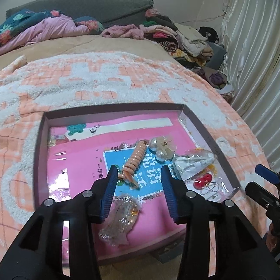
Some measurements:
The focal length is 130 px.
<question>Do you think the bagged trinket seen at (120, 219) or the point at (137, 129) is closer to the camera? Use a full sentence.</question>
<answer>Between the bagged trinket seen at (120, 219) and the point at (137, 129), the one that comes first in depth is the bagged trinket seen at (120, 219).</answer>
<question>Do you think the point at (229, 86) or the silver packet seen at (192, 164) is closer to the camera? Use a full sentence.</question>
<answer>Between the point at (229, 86) and the silver packet seen at (192, 164), the one that comes first in depth is the silver packet seen at (192, 164).</answer>
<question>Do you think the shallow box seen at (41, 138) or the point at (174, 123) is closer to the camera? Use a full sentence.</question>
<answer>Between the shallow box seen at (41, 138) and the point at (174, 123), the one that comes first in depth is the shallow box seen at (41, 138).</answer>
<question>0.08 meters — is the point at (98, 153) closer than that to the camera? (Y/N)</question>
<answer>N</answer>
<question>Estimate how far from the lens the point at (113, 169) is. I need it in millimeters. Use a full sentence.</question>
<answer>In this image, the depth of the point at (113, 169) is roughly 111 millimeters.</answer>
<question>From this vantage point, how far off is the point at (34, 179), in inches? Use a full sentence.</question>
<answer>The range from the camera to the point at (34, 179) is 4.6 inches.</answer>
